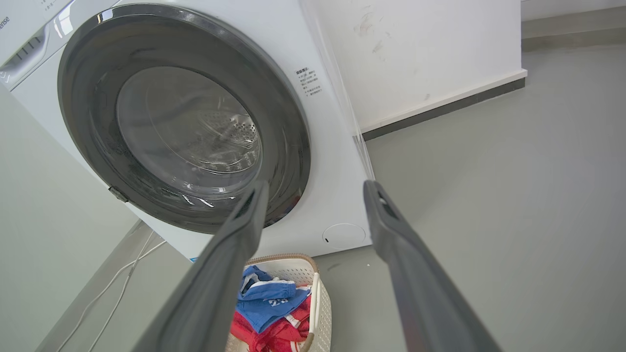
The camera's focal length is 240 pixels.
Relative to the camera, is the surface at (545, 122) nearer than the surface at (143, 283)?
a: Yes
b: No
Answer: a
closer to camera: the surface at (195, 289) or the surface at (550, 123)?
a: the surface at (550, 123)
b: the surface at (195, 289)
Answer: b
The surface at (174, 93) or the surface at (253, 303): which one is farther away from the camera?
a: the surface at (253, 303)
b: the surface at (174, 93)
Answer: a
For this image, determine the depth of the surface at (577, 206).
a: 251.8 cm
b: 115.4 cm
c: 52.9 cm
d: 24.2 cm
Answer: c
Give me the direct distance from the surface at (545, 122) to the surface at (195, 289).
a: 107.1 cm
b: 162.4 cm
Answer: a
